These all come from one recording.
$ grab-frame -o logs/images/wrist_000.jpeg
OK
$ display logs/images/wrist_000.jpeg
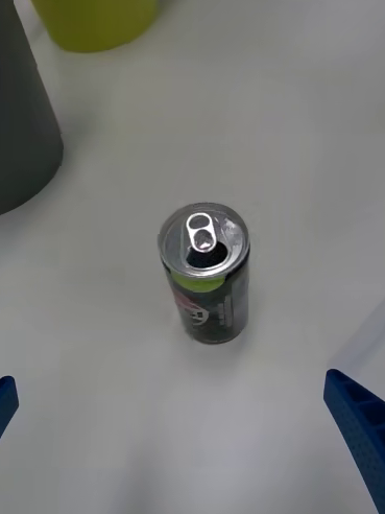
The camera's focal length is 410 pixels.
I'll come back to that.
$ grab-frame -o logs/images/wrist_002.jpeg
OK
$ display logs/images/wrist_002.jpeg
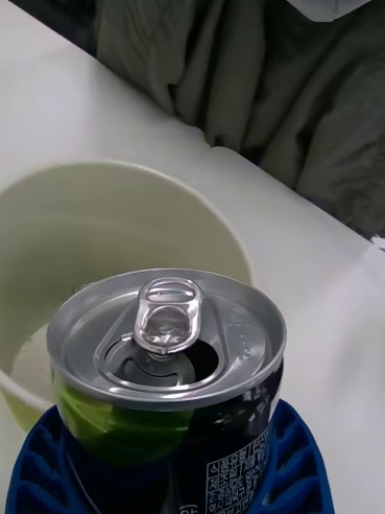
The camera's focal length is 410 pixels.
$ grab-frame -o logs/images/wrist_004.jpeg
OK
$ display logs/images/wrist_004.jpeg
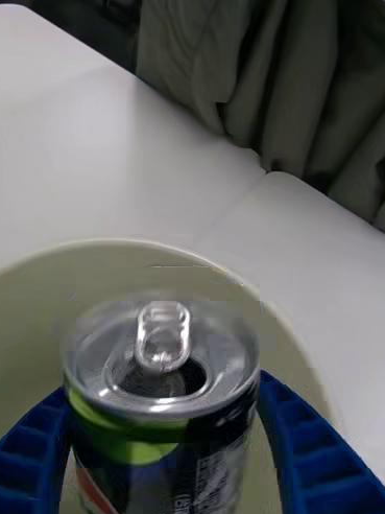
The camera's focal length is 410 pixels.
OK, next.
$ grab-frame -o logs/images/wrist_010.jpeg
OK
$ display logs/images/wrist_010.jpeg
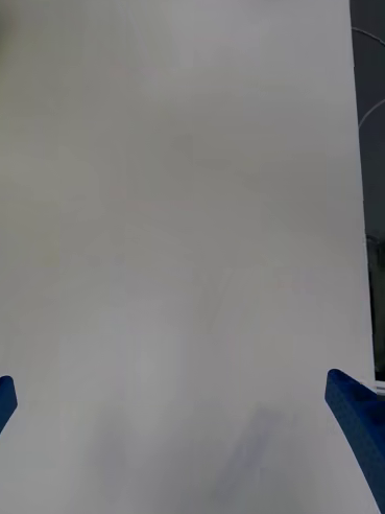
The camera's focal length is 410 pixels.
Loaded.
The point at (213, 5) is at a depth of 524 mm.
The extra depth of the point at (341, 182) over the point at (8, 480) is 133 mm.
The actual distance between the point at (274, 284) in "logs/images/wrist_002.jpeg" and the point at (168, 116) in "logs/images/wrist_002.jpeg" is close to 380 mm.
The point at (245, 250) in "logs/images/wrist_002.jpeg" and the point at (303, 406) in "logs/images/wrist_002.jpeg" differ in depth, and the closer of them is the point at (245, 250) in "logs/images/wrist_002.jpeg".
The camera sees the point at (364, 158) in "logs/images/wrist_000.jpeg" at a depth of 390 mm.
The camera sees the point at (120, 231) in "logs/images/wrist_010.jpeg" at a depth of 393 mm.
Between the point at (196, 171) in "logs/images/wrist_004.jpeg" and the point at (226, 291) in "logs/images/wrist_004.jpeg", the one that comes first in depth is the point at (226, 291) in "logs/images/wrist_004.jpeg".
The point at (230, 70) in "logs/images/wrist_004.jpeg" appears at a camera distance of 503 mm.
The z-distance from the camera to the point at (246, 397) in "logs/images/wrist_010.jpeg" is 342 mm.
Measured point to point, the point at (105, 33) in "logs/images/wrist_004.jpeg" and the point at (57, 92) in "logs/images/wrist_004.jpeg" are 2032 mm apart.
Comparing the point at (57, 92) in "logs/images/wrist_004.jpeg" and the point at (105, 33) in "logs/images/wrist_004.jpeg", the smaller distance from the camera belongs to the point at (57, 92) in "logs/images/wrist_004.jpeg".
